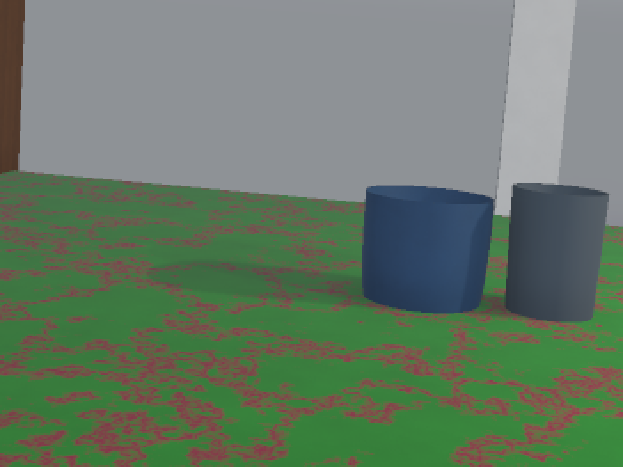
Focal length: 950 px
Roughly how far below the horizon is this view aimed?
Approx. 10°.

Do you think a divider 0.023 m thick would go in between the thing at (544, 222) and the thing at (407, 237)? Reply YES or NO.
NO.

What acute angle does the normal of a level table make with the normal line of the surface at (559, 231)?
Approx. 88°.

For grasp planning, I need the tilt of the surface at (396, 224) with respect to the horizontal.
Approx. 89°.

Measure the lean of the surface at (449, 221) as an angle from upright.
Approx. 0°.

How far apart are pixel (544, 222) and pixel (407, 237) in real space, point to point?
Approx. 0.105 m.

